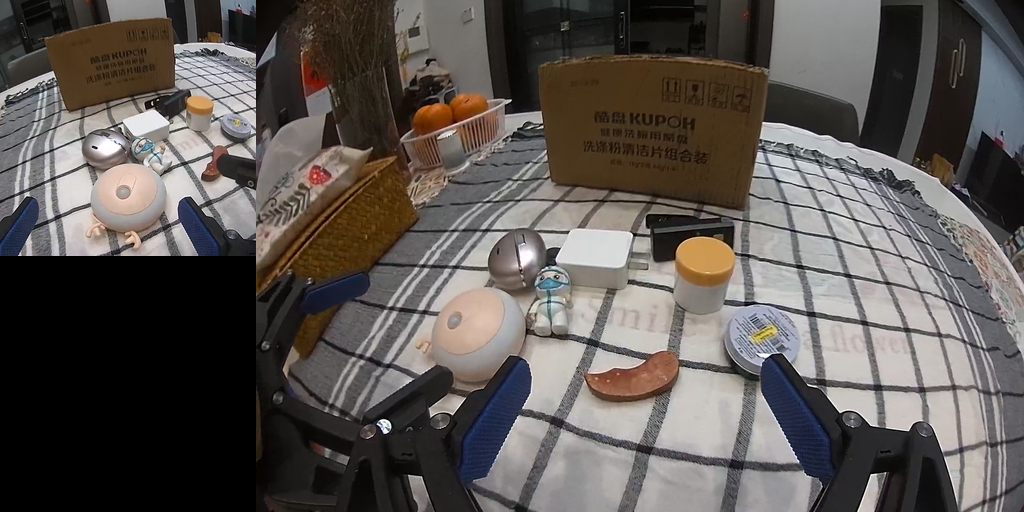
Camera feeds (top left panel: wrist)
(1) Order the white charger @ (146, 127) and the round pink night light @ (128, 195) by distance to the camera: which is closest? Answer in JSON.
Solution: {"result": "round pink night light"}
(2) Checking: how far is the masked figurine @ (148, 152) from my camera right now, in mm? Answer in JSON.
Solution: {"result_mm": 188}
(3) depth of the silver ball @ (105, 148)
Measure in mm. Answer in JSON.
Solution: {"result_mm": 191}
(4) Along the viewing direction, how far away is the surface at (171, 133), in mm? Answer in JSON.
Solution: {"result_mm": 242}
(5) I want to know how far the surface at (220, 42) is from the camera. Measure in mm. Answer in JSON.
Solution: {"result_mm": 2318}
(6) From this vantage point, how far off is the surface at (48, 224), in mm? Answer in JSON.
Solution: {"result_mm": 144}
